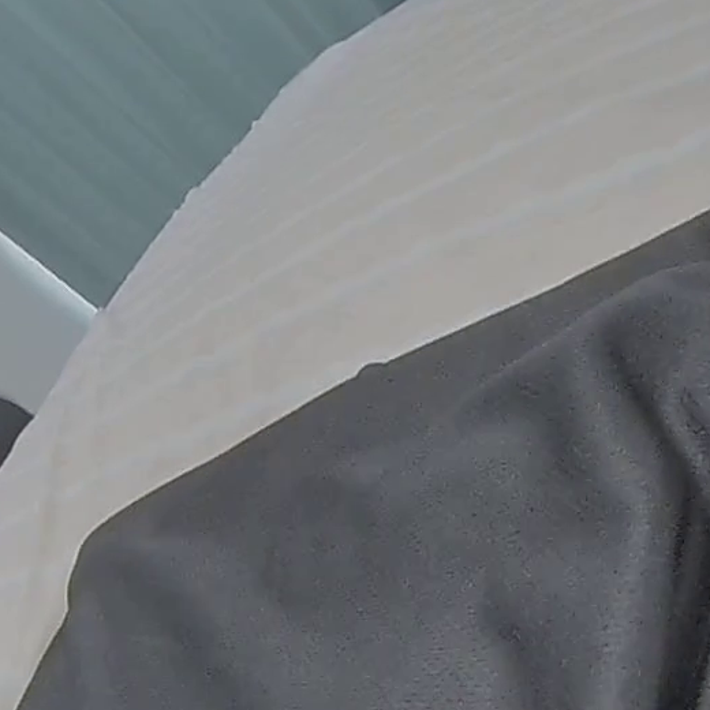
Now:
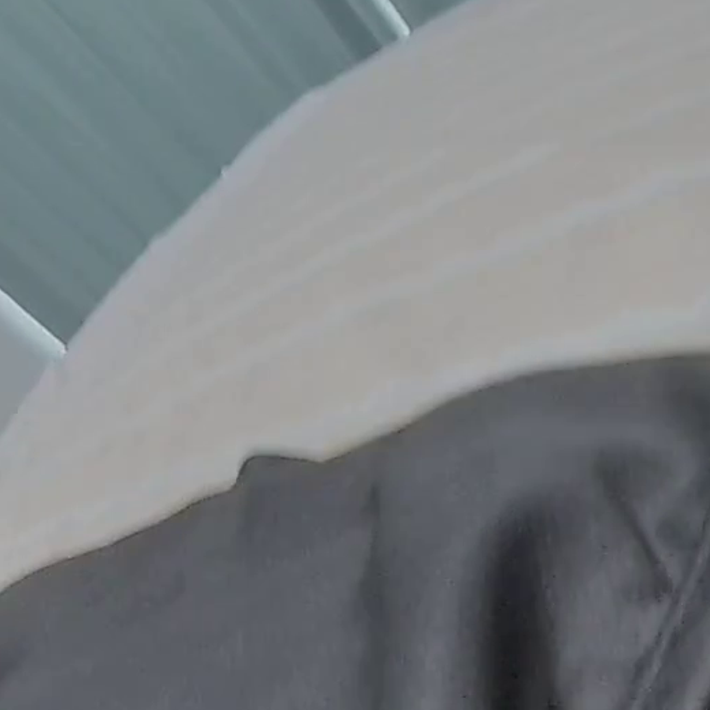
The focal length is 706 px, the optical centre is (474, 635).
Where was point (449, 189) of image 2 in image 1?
[509, 140]
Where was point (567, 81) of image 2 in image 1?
[610, 40]
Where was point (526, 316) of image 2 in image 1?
[597, 247]
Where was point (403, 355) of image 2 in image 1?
[488, 283]
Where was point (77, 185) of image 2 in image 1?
[103, 146]
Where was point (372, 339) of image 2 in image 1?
[454, 271]
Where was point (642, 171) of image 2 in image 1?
[688, 125]
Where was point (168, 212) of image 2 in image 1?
[195, 169]
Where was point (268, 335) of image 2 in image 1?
[346, 273]
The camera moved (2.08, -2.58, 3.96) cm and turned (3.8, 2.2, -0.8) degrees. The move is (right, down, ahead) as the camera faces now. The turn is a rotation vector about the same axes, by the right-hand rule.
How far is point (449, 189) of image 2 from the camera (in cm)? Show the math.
Match in image 1: (509, 140)
Lens distortion: too large to triangulate
Estimated depth ~ 30.4 cm
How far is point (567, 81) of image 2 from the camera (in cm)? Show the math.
Match in image 1: (610, 40)
Lens distortion: too large to triangulate
Estimated depth ~ 32.0 cm
